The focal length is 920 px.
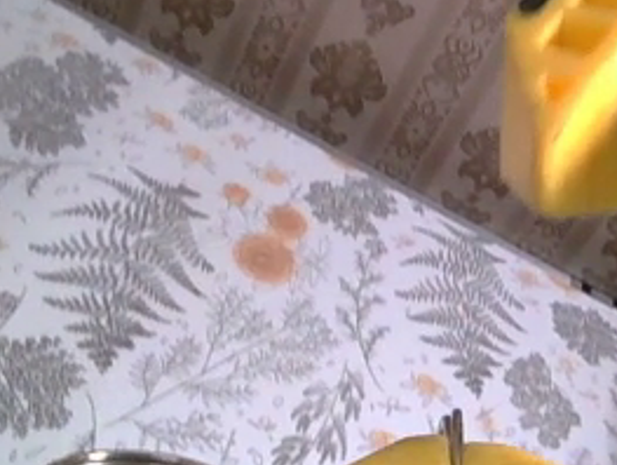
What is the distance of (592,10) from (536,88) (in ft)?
0.081

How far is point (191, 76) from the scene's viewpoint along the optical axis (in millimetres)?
707

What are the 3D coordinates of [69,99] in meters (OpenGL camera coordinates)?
(-0.160, 0.091, -0.640)

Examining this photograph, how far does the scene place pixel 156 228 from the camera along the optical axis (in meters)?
0.585

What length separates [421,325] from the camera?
610mm

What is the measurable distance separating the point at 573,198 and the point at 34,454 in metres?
0.368

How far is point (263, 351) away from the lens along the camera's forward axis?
549 millimetres

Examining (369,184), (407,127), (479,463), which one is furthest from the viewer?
(407,127)

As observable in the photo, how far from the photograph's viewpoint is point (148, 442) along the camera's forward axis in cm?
48.3

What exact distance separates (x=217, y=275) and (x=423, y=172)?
10.35 inches

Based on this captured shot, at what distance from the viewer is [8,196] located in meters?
0.561

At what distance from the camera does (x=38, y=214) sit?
559 millimetres

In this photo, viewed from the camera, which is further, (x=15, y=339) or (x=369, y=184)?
(x=369, y=184)

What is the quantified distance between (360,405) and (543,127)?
42.2cm

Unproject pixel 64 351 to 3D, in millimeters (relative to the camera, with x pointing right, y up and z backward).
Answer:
(-124, -60, -502)

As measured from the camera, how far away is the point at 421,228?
68.0cm

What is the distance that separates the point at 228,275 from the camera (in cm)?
57.9

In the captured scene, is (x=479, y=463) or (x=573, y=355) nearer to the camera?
(x=479, y=463)

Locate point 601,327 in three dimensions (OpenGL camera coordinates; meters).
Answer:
(0.222, -0.073, -0.678)

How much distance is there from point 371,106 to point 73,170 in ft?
0.862

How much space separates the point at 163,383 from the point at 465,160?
1.147ft

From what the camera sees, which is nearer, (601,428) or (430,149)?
(601,428)

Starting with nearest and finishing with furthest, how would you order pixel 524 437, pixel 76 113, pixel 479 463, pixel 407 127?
1. pixel 479 463
2. pixel 524 437
3. pixel 76 113
4. pixel 407 127
